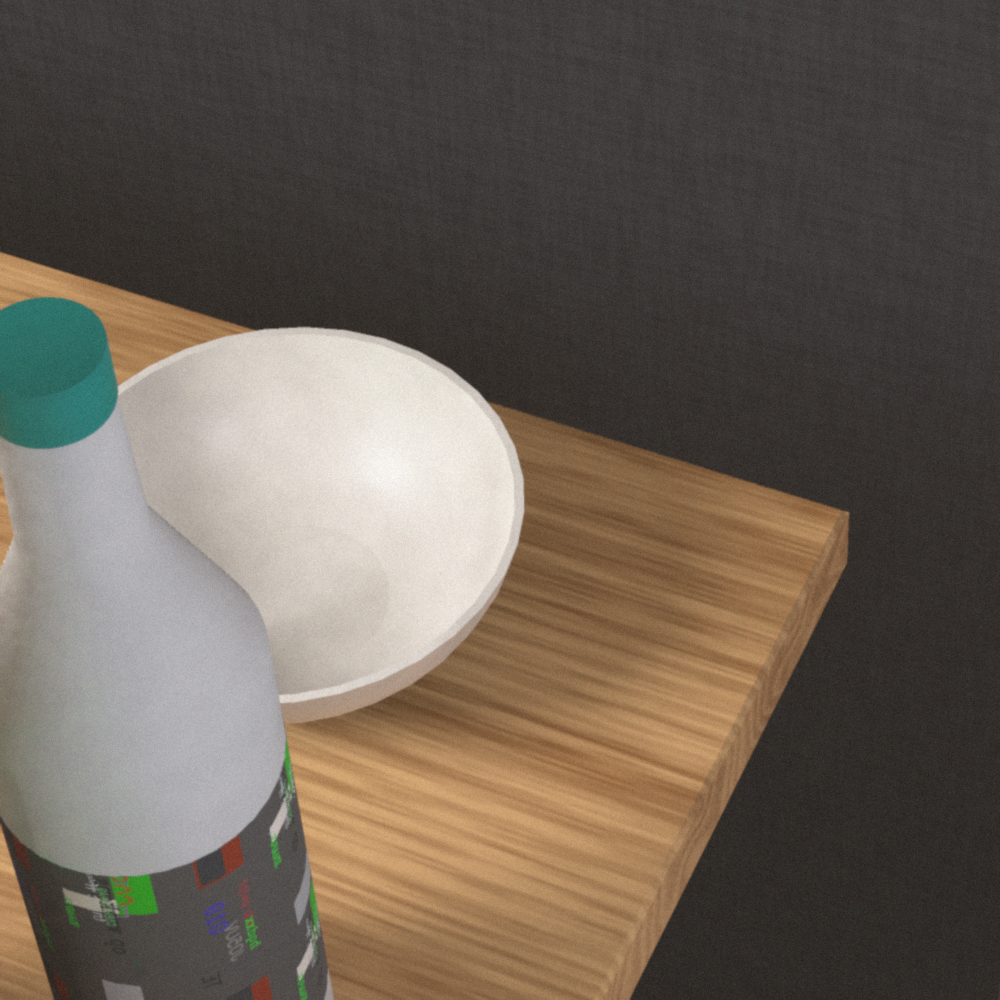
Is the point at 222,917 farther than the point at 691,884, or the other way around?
the point at 691,884

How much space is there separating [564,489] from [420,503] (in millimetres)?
50

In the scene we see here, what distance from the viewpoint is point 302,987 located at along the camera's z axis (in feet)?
2.890

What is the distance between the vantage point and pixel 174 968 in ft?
2.741

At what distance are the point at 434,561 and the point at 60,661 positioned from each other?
11.65 inches

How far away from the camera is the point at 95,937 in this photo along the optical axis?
827 mm

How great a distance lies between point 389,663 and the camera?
1021 mm

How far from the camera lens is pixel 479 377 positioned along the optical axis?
4.883 ft

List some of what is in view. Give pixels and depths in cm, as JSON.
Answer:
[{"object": "bowl", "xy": [333, 499], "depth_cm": 106.8}]

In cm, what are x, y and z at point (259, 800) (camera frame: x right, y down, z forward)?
(-6.0, 7.5, 81.0)

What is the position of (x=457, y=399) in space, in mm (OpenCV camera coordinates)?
(-14, -32, 1040)

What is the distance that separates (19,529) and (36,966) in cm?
25.8

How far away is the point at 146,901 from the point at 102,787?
4.9 cm

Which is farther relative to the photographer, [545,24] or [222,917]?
[545,24]

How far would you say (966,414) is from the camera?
4.470ft

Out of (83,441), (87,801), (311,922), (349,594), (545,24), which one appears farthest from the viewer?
(545,24)

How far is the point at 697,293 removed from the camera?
54.34 inches

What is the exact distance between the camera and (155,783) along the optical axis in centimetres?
77.6
